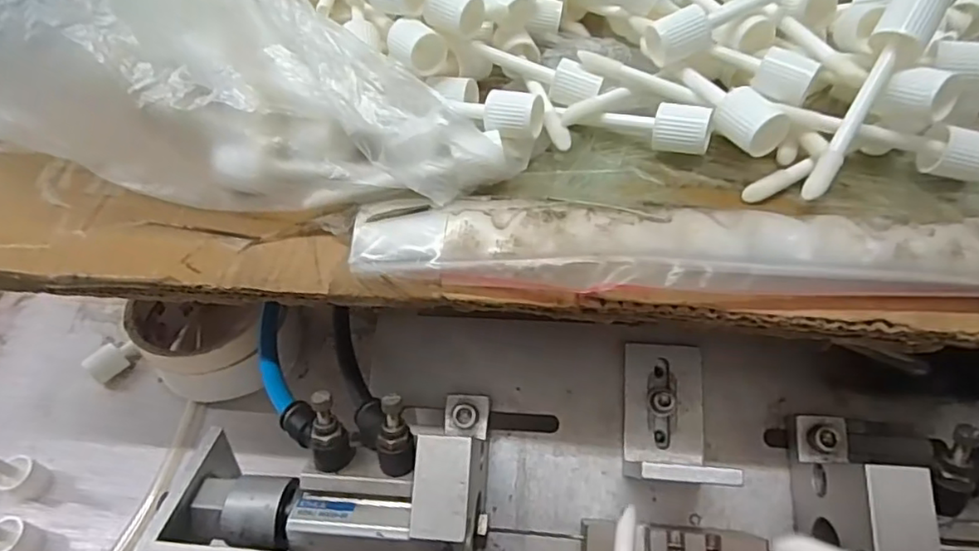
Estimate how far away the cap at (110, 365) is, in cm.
37.0
